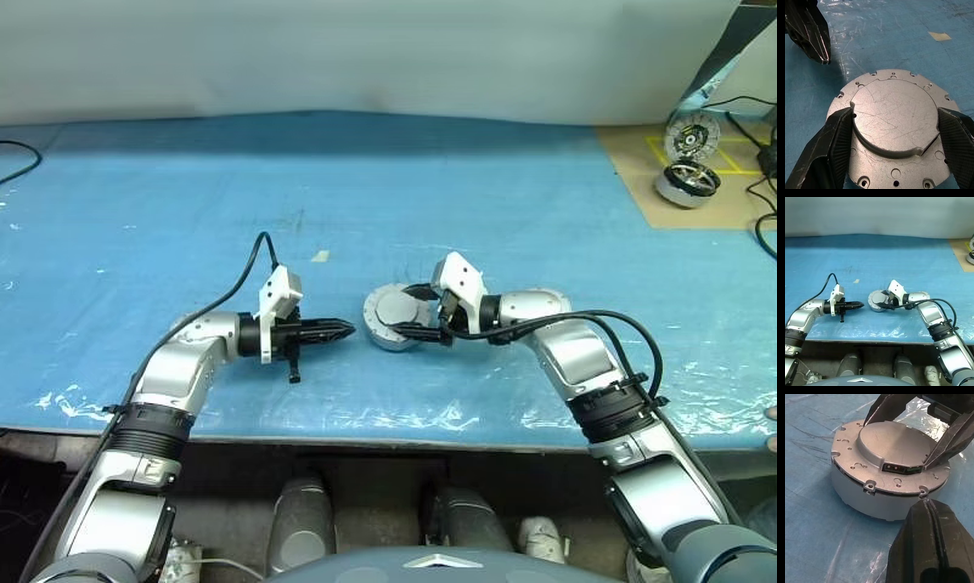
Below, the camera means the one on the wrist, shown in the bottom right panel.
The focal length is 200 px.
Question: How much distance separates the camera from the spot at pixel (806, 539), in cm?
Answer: 13.3 centimetres

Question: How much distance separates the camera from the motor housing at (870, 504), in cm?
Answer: 13.2 centimetres

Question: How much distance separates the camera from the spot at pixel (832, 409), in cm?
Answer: 25.4 centimetres

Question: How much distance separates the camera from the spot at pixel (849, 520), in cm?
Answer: 14.7 centimetres

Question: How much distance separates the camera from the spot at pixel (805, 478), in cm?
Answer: 16.9 centimetres

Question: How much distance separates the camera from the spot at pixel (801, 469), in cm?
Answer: 17.4 centimetres

